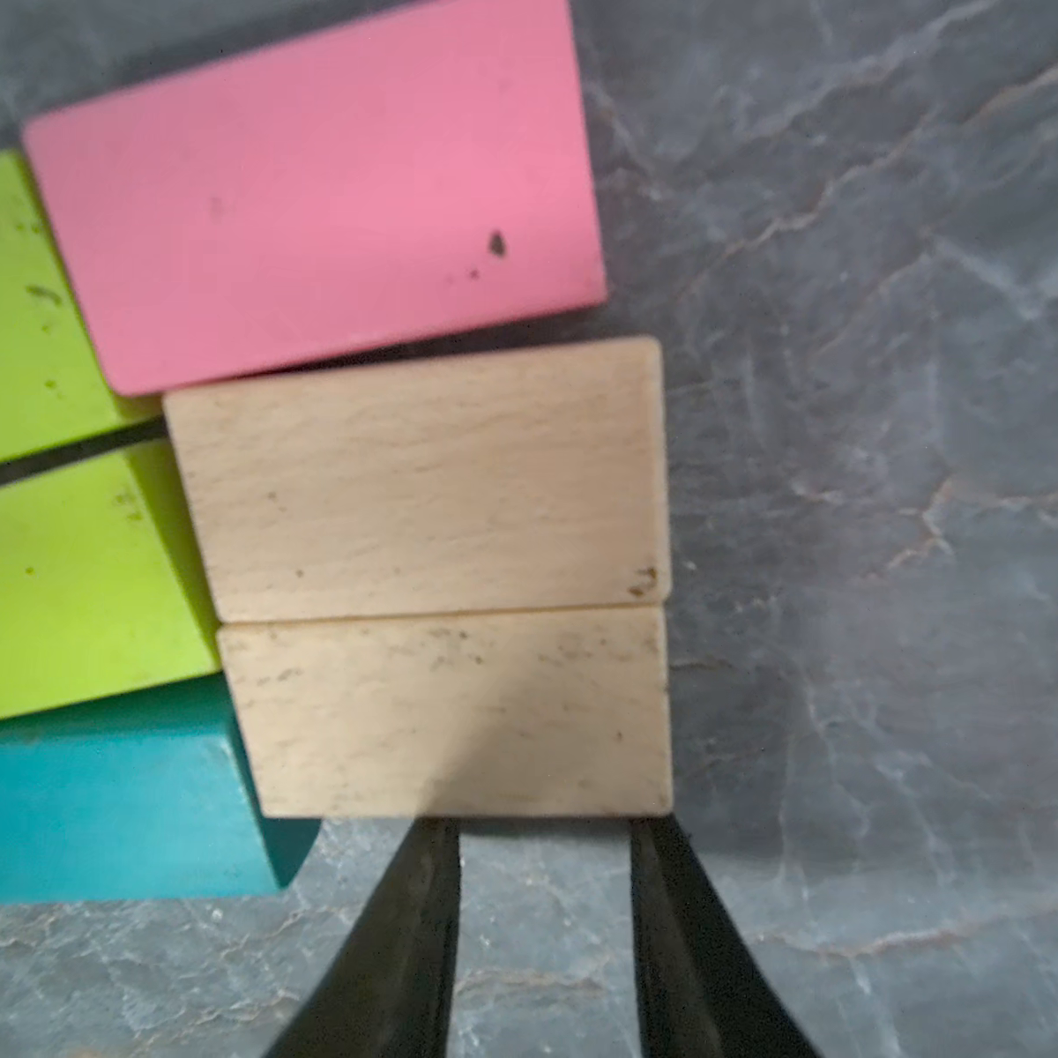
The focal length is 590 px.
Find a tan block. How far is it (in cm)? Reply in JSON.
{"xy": [464, 714], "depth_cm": 7.8}
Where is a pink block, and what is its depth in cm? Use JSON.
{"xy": [335, 192], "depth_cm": 6.3}
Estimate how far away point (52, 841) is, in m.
0.09
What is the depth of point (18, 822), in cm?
9.1
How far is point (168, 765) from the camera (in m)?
0.09
